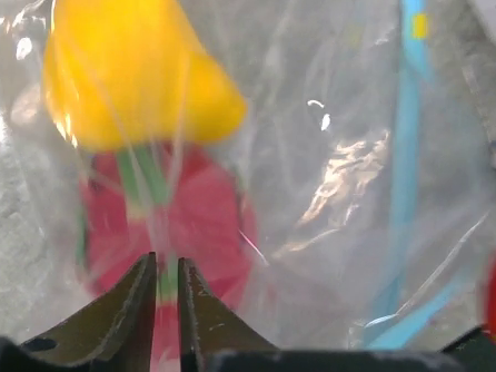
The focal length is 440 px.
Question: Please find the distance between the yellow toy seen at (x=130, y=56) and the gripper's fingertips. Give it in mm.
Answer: 123 millimeters

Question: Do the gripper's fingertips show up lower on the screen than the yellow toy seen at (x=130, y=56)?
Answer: Yes

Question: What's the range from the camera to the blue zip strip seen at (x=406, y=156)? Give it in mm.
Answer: 296 millimeters

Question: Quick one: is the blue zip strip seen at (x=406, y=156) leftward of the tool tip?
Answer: No

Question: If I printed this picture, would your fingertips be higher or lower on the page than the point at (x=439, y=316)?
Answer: Higher

